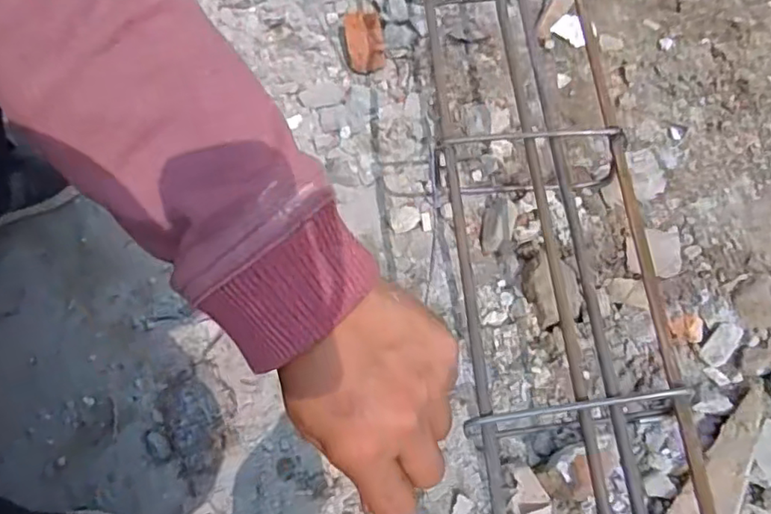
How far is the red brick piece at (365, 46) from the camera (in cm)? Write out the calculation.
Edges: (358, 9), (367, 74)
Real size ~ 7.9 cm
Apparent size = sqrt((367 - 358)**2 + (74 - 9)**2) = 66 px
Focal length ~ 590 px
Distance = focal length * real size / apparent size = 590 * 7.9 / 66 = 70.6 cm
